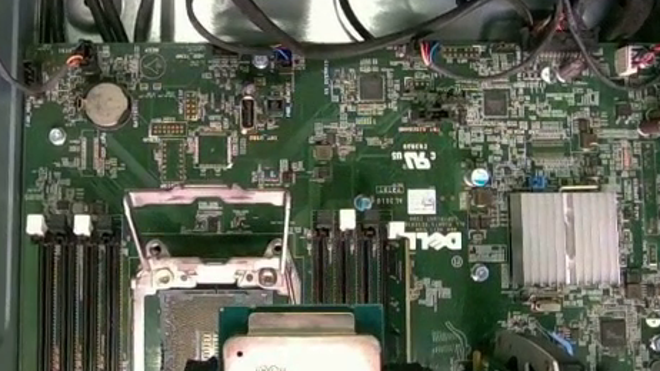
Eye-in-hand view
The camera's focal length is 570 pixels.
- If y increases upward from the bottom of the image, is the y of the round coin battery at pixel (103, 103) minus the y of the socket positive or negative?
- positive
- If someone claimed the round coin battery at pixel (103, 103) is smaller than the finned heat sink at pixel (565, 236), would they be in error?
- no
